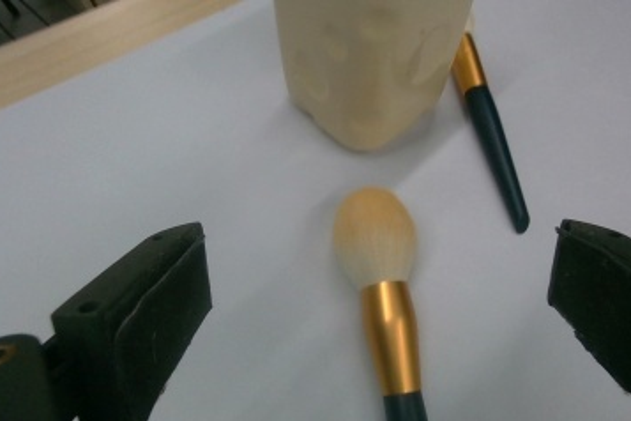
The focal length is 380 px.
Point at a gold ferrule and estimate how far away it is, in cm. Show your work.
Location: (389, 319)
Edges: (380, 284), (407, 392)
Apparent size = sqrt((407 - 380)^2 + (392 - 284)^2) = 111 px
Actual size ≈ 4.5 cm
Distance from the camera = focal length * actual size / apparent size = 380 * 4.5 / 111 = 15.4 cm
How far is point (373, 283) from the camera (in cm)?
16.9
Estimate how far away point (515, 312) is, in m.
0.192
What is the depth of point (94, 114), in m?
0.246
